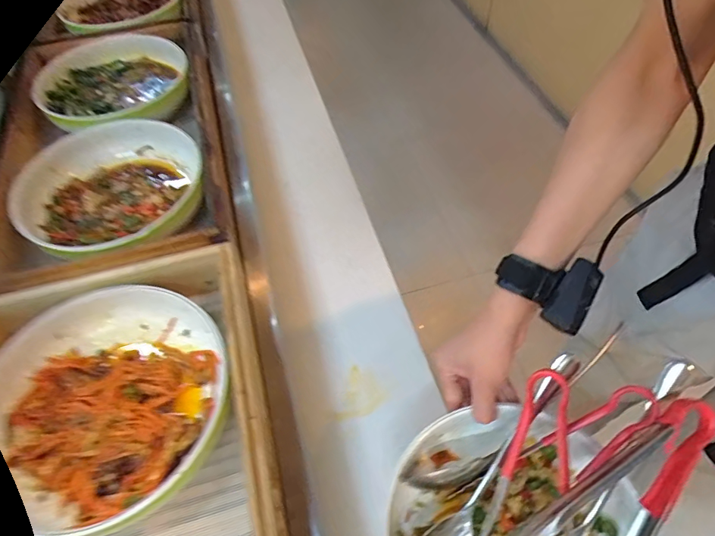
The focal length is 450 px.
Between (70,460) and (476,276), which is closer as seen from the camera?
(70,460)

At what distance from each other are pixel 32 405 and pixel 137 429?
0.398ft

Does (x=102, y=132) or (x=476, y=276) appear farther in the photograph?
(x=476, y=276)

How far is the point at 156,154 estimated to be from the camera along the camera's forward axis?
0.706m

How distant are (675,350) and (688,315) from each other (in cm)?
6.9

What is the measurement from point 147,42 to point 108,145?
0.879ft

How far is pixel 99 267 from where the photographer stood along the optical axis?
529 millimetres

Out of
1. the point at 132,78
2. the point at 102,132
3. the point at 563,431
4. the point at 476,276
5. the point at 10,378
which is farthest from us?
the point at 476,276

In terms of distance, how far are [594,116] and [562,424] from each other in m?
0.291

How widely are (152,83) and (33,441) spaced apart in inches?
23.72

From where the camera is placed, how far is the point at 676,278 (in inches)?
19.31

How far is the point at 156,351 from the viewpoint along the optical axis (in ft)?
1.685

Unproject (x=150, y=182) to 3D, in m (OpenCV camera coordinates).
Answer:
(-0.308, -0.128, 0.667)

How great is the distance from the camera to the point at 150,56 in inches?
32.51

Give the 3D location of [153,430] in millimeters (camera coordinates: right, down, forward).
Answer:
(-212, 169, 467)

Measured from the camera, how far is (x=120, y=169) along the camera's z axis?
0.686 meters

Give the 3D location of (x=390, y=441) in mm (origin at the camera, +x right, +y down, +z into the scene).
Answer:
(46, 240, 620)

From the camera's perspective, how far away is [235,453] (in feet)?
1.549

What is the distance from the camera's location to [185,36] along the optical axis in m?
0.887

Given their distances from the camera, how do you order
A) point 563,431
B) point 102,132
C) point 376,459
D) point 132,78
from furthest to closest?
point 132,78 → point 102,132 → point 376,459 → point 563,431

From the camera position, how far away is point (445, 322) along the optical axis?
1680mm

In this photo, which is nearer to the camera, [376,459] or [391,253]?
[376,459]

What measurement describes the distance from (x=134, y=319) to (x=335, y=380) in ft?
0.929
